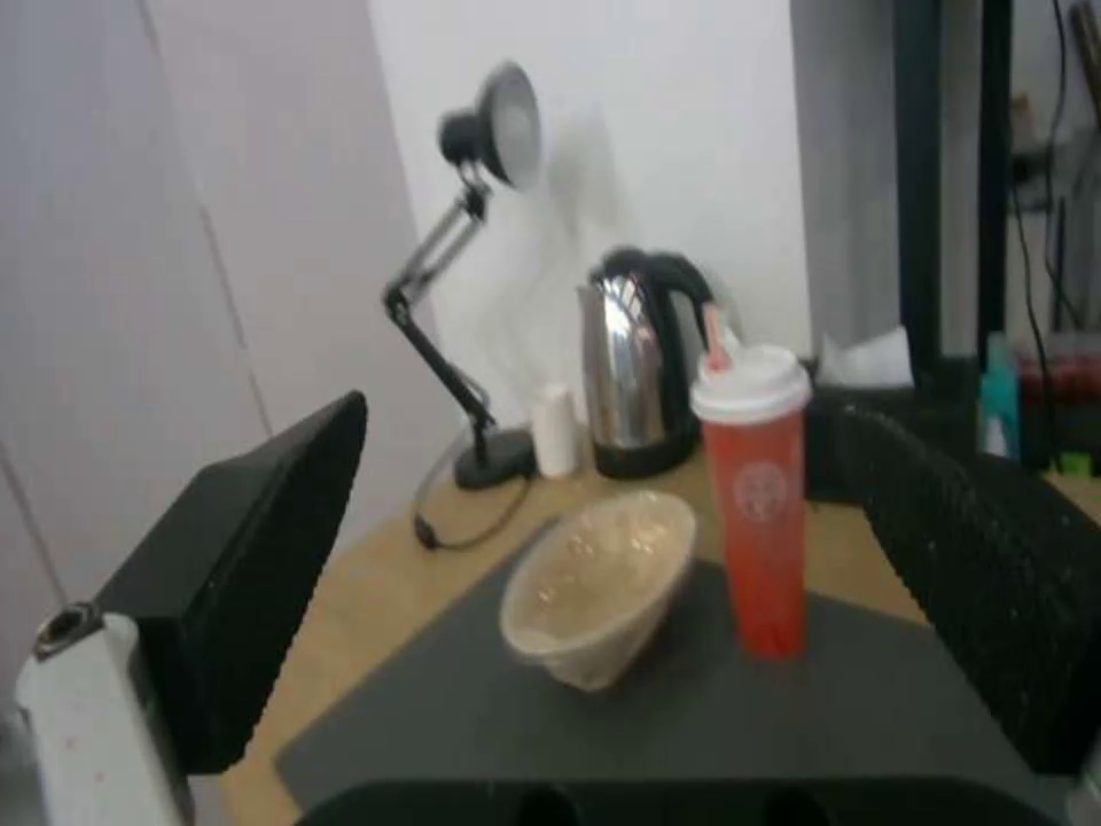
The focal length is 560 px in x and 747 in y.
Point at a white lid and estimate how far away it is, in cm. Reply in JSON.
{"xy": [763, 386], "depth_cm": 41.2}
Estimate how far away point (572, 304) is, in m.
0.995
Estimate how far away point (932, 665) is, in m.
0.426
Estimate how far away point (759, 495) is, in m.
0.426
